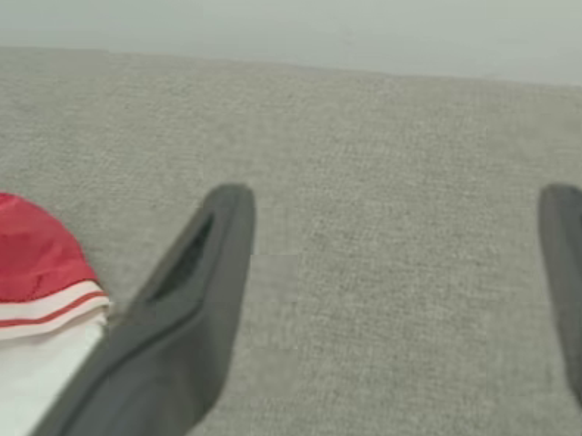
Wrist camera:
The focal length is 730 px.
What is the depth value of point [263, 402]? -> 229 millimetres
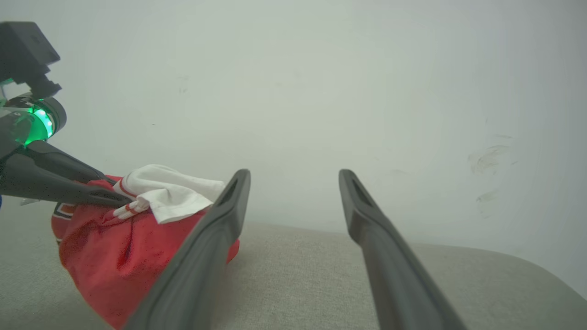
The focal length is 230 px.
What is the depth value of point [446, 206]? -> 528 millimetres
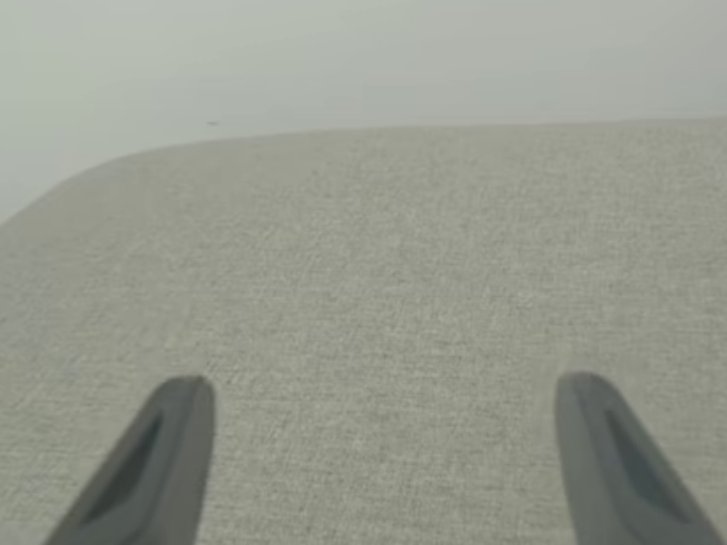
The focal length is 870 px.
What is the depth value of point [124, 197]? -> 478 millimetres
